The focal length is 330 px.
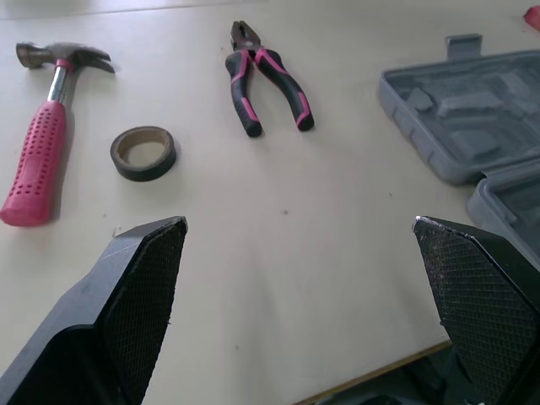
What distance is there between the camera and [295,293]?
185 millimetres

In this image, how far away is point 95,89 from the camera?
268 mm

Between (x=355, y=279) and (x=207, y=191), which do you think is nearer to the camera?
(x=355, y=279)

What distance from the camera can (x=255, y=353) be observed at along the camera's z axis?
166 mm

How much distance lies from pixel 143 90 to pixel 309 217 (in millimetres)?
172

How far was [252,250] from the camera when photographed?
0.198 metres

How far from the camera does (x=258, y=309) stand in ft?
0.586

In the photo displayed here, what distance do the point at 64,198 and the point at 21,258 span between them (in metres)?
0.043

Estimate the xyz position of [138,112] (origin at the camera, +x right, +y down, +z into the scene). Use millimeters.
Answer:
(-102, -69, 255)

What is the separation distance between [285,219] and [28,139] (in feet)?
0.580

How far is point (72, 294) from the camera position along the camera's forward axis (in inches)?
2.41

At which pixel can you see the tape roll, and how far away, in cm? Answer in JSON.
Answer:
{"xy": [144, 152], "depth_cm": 23.5}

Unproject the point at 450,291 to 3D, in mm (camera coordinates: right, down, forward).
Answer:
(45, 23, 83)

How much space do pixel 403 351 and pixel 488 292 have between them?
0.400ft

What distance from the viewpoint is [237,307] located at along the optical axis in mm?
178

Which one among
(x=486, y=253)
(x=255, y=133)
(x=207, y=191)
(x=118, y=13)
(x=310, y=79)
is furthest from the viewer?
(x=118, y=13)

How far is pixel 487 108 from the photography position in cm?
28.1

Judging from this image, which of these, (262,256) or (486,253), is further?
(262,256)
